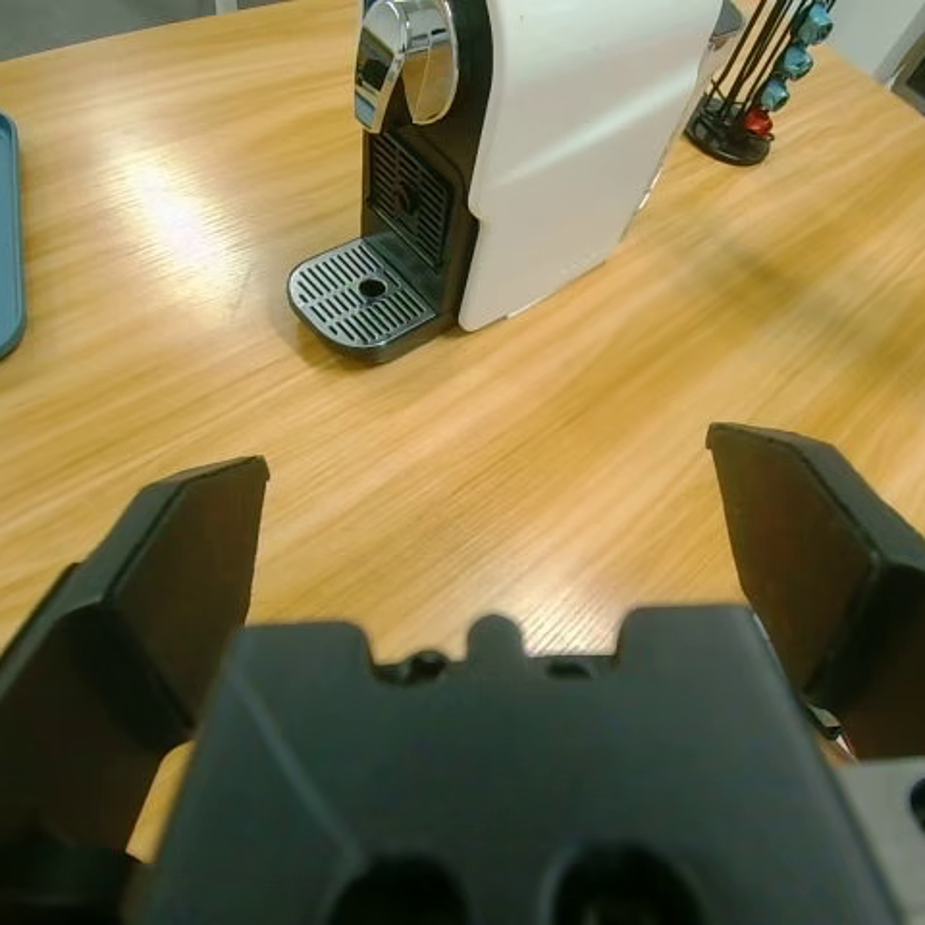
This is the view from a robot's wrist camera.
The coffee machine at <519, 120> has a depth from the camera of 28.1 cm.
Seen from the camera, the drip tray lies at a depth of 38.1 cm.
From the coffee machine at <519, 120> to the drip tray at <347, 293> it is 15.4 cm.
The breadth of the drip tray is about 8.8 cm.
